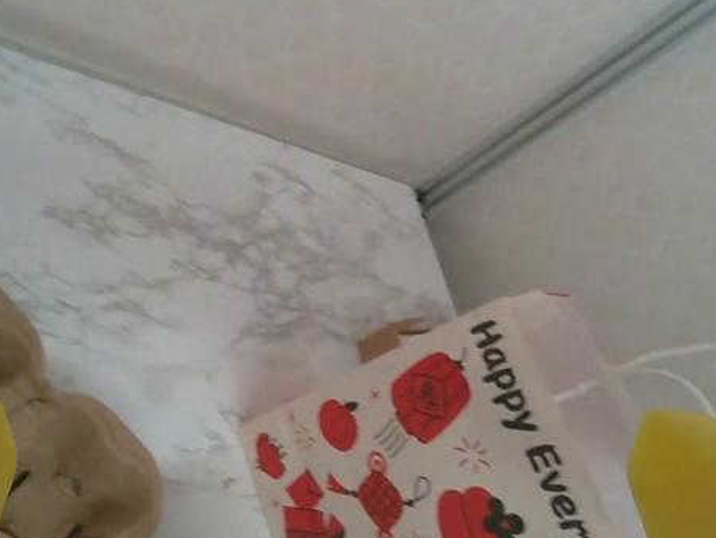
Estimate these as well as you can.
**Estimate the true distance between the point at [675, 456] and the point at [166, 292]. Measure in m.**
0.488 m

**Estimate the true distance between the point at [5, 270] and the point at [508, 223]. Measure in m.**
0.675 m

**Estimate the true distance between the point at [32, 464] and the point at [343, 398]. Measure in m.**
0.204 m

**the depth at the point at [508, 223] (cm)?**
90.9 cm

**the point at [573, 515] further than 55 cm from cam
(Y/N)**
N

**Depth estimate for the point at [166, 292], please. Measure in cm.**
52.8 cm

